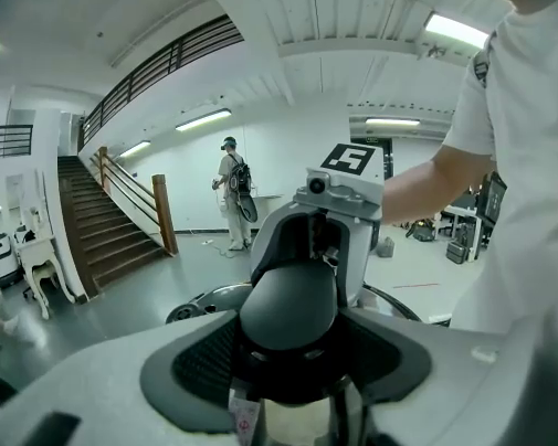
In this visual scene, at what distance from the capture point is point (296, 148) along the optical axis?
2906 millimetres

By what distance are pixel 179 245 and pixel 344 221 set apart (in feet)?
11.329

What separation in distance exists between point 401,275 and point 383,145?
4.340m

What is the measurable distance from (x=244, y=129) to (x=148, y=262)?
2.919 metres

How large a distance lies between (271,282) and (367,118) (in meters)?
3.904

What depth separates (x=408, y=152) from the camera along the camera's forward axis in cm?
412.8

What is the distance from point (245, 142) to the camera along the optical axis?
310.0cm

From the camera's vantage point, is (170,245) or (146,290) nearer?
(146,290)

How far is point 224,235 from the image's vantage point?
338.7cm

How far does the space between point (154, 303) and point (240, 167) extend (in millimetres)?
1968

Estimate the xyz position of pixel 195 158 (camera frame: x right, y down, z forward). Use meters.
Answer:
(-1.882, -1.466, 3.426)

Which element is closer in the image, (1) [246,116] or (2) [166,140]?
(1) [246,116]

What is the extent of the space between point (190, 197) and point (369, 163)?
4.161 m

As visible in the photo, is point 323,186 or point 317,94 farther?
point 317,94

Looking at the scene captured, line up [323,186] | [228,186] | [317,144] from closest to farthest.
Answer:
[323,186], [228,186], [317,144]

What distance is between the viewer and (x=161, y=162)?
12.039 ft

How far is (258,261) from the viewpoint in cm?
14.8

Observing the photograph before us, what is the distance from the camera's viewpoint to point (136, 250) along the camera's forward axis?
214.3 centimetres

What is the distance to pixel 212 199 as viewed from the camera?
3537mm

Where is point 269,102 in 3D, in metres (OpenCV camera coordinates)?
(-0.198, -2.315, 2.814)

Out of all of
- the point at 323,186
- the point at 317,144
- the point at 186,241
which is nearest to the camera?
the point at 323,186

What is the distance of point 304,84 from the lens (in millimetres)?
2330

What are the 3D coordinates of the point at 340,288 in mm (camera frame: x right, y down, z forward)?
(44, 46, 108)
